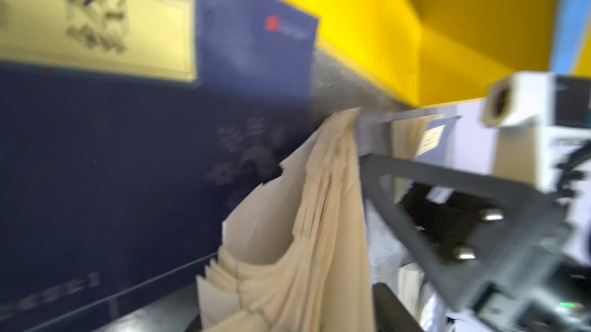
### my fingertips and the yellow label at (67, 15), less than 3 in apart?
No

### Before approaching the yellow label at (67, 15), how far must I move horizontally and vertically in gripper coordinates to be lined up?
2.9 in left; 3.7 in up

